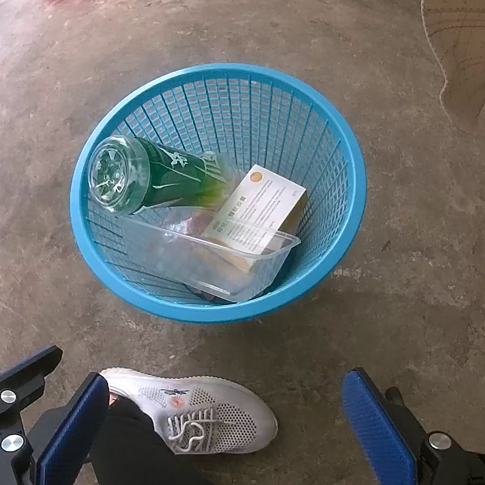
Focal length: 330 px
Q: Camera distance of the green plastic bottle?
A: 25.9 centimeters.
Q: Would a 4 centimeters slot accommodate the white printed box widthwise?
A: No.
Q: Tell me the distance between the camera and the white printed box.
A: The white printed box sits about 33.5 centimeters away.
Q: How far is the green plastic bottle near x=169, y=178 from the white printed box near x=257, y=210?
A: About 11.0 centimeters apart.
